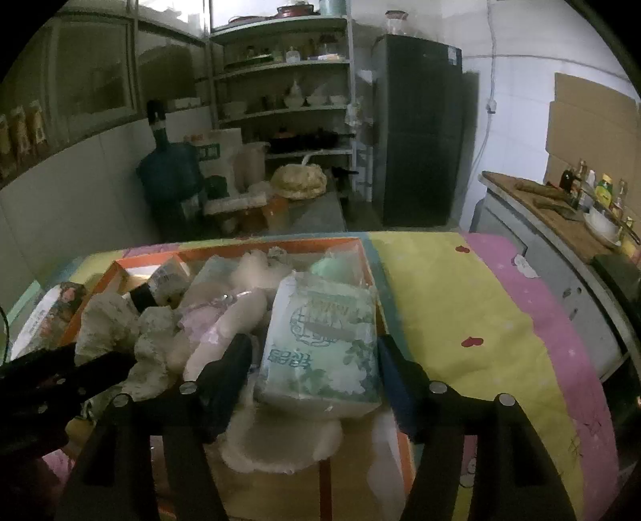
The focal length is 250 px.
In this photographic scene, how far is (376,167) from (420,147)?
17.60 inches

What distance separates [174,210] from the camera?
0.835m

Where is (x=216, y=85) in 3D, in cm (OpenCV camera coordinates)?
(-73.3, -139.4, 132.5)

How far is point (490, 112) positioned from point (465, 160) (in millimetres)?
494

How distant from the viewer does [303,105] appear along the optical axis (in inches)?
57.82

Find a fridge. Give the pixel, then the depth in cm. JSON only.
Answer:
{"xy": [421, 132], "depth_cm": 139.2}

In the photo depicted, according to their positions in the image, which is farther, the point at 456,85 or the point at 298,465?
the point at 456,85

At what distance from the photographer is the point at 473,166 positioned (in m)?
1.525

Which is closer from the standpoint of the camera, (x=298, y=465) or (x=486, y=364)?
(x=298, y=465)

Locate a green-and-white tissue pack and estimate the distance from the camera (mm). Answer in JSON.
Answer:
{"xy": [325, 341], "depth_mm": 109}

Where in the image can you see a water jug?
(168, 176)

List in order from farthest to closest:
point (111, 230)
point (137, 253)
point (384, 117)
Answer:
point (384, 117) > point (111, 230) > point (137, 253)

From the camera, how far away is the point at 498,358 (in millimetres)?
146

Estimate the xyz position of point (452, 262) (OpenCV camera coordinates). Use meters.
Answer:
(0.155, -0.012, 0.247)

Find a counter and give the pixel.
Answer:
(533, 212)

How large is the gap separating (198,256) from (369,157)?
2.049m

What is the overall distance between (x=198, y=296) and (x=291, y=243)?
11.2cm

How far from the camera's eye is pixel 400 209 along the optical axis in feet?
5.893

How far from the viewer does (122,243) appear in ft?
2.288

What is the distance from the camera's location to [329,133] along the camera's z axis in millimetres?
1674

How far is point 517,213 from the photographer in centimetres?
61.9
